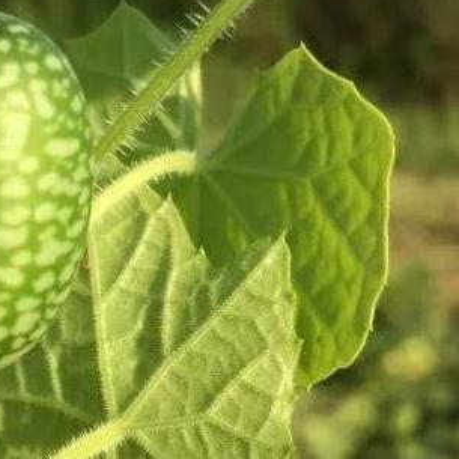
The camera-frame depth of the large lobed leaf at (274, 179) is 20.7 centimeters.
